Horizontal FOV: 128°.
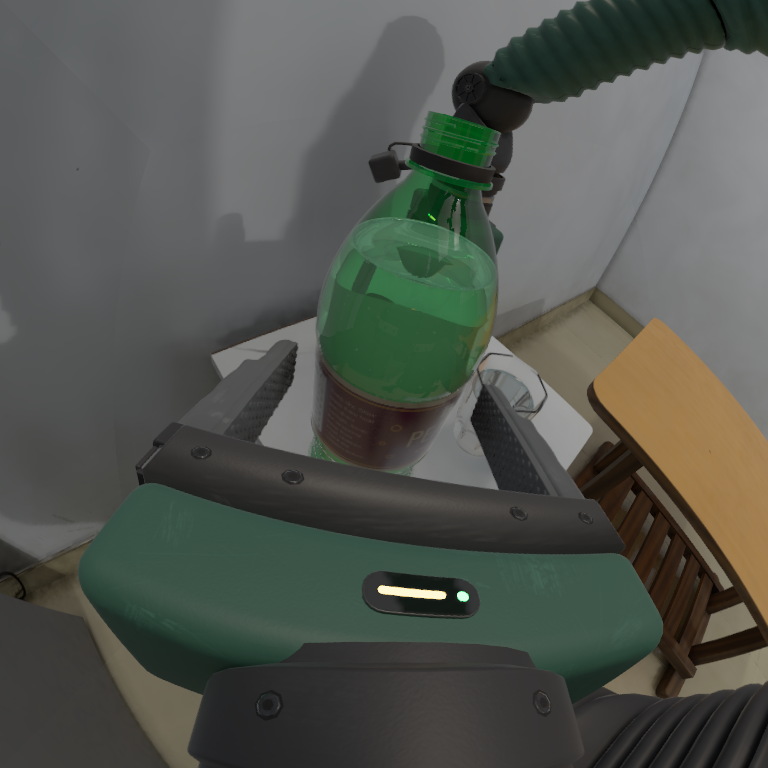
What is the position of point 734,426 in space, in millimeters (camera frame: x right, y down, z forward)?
(833, 101, 512)

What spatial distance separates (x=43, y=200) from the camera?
0.153 metres

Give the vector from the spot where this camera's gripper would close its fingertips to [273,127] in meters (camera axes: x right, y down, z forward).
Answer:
(-0.108, -0.246, 0.070)

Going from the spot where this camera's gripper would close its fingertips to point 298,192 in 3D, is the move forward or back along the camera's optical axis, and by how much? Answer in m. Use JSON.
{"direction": "forward", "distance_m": 0.145}

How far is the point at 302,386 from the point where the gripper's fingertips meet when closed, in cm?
19.3

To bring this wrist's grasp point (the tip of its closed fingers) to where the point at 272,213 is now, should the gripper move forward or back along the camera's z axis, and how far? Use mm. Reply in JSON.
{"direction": "forward", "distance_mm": 145}

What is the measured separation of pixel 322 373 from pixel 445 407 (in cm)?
5.8

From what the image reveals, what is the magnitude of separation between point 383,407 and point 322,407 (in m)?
0.040

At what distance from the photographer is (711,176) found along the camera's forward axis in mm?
892

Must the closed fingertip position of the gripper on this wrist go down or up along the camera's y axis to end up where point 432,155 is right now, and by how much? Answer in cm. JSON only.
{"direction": "up", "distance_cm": 7.1}

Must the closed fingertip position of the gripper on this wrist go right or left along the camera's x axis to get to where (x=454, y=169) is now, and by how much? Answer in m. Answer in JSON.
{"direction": "right", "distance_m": 0.020}

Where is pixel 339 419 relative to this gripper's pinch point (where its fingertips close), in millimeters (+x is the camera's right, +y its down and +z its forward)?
(-23, 17, -24)

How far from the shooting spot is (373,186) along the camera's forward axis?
0.387 meters

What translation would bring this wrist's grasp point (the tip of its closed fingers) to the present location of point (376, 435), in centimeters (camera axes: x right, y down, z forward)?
(-0.6, 2.5, -2.7)

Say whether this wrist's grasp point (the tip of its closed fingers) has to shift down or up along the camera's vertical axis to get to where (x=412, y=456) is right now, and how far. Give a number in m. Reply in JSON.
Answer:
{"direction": "down", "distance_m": 0.040}

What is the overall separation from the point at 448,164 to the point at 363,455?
13.7cm

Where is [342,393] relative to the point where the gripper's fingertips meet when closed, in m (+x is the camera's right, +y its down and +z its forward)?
(-0.020, 0.005, -0.038)

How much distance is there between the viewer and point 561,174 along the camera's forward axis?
0.631 metres

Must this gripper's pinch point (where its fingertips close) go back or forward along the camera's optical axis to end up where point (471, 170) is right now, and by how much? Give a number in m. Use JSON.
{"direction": "back", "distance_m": 0.093}

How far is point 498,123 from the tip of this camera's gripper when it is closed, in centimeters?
23.5
